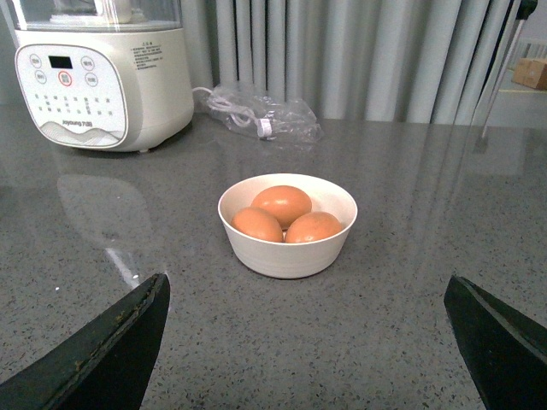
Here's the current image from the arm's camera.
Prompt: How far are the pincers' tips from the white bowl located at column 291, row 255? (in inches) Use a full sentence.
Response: The straight-line distance between the gripper tips and the white bowl located at column 291, row 255 is 5.9 inches.

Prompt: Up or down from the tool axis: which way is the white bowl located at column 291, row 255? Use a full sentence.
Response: In gripper coordinates, pointing straight at the white bowl located at column 291, row 255 requires the gripper to move down.

